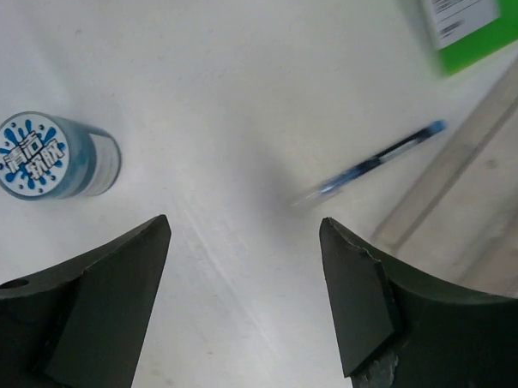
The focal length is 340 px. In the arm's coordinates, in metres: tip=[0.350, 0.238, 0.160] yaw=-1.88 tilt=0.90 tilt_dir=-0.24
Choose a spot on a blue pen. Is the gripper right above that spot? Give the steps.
Blue pen: at (329, 187)
Where the gripper would land: (263, 208)
Gap right in the image ~ 0.056 m
Gap up in the image ~ 0.020 m
Image right, in the arm's axes = (cos(yaw), sin(yaw)) = (cos(-1.88), sin(-1.88)) = (-0.304, -0.953)
Image up, in the arm's axes = (-sin(yaw), cos(yaw)) = (0.953, -0.304)
Move = gap right * image right + gap up * image up = 0.056 * (-0.304, -0.953) + 0.020 * (0.953, -0.304) = (0.002, -0.059) m
Goal = tip + move = (0.350, 0.238) + (0.002, -0.059) = (0.352, 0.179) m
Distance to move = sqrt(0.002**2 + (-0.059)**2) = 0.059 m
Lined up (within 0.02 m)? 0.059 >= 0.02, so no
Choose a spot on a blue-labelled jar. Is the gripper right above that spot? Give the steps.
Blue-labelled jar: at (47, 156)
Where the gripper would land: (263, 208)
Gap right in the image ~ -0.150 m
Gap up in the image ~ 0.038 m
Image right, in the arm's axes = (cos(yaw), sin(yaw)) = (cos(-1.88), sin(-1.88)) = (-0.304, -0.953)
Image up, in the arm's axes = (-sin(yaw), cos(yaw)) = (0.953, -0.304)
Move = gap right * image right + gap up * image up = -0.150 * (-0.304, -0.953) + 0.038 * (0.953, -0.304) = (0.082, 0.131) m
Goal = tip + move = (0.350, 0.238) + (0.082, 0.131) = (0.432, 0.369) m
Distance to move = sqrt(0.082**2 + 0.131**2) = 0.155 m
Lined up (within 0.02 m)? 0.155 >= 0.02, so no
